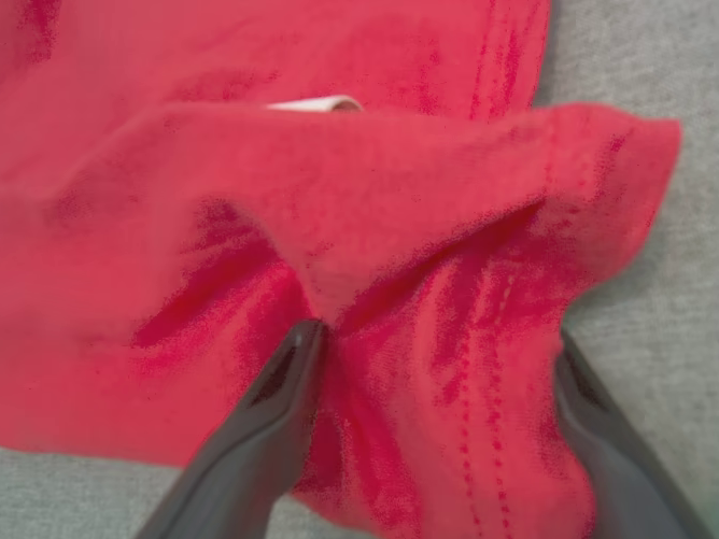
How far from the bunched red hem at (449, 442) is point (96, 450)? No need to be exact.
about 4 inches
Where along the depth axis is the bunched red hem at (449, 442), counting from the camera? No need to be exact.
about 3 inches
Depth reading at point (529, 229)? No need to be exact.
about 3 inches
What is the depth value of point (96, 450)? No need to be exact.
about 5 inches
Could you estimate how far point (59, 65) is from the camera? No need to be exact.
about 8 inches
Point (309, 320) closer than 9 inches to the lens?
yes
If you measured straight from point (59, 65) to point (309, 320) with a ruler, what would you get? No need to be exact.
about 7 inches
